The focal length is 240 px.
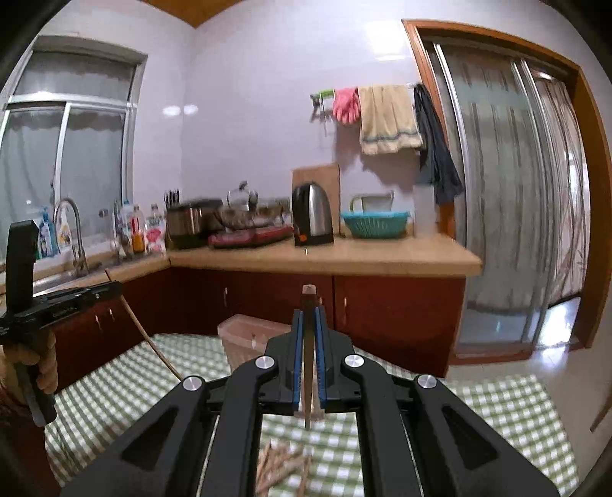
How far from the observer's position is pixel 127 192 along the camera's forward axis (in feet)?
3.878

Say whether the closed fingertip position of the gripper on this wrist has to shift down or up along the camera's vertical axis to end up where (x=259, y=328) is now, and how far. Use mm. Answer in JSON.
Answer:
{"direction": "down", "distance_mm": 84}

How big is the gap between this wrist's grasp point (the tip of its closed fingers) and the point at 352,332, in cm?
58.1

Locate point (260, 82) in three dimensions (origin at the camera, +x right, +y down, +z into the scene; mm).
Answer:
(-298, -1106, 1158)

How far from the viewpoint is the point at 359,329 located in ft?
2.146

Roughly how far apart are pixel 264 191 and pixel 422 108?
3.159 ft

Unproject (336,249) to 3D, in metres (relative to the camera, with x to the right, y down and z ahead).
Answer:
(0.093, -0.026, 0.764)

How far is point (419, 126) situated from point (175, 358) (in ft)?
4.087

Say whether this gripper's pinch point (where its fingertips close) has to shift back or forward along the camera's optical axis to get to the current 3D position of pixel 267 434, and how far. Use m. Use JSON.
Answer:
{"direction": "forward", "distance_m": 0.158}

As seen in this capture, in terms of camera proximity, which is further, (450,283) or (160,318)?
(160,318)

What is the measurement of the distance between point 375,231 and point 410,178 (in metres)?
0.387

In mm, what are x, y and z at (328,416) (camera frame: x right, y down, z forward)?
(35, 263, 325)

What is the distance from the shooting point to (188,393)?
0.056 m

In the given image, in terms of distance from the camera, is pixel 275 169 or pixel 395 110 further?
pixel 275 169

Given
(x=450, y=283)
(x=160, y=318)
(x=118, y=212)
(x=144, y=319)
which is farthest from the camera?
(x=118, y=212)

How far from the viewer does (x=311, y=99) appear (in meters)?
1.082

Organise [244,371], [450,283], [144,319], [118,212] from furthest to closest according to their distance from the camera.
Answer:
[118,212] → [144,319] → [450,283] → [244,371]

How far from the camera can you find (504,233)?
41.58 inches

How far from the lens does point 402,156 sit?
99.1cm

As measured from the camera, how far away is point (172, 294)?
91.3cm

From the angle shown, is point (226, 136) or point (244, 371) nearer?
point (244, 371)

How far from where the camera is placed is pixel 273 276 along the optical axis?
0.721 metres

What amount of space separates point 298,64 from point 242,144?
622 millimetres

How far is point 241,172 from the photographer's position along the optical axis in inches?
52.20

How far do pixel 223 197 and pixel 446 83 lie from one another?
5.057 ft

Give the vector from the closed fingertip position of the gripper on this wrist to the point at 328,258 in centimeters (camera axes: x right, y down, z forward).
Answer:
(5.6, -3.4, 51.7)

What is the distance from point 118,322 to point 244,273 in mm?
552
